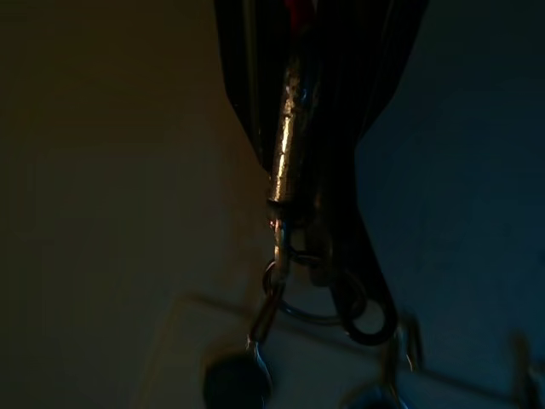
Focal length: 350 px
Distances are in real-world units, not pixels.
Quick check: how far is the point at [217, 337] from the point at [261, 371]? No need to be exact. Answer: 2 cm
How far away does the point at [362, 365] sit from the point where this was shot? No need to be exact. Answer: 10 cm
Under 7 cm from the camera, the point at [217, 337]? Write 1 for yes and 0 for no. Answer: 0
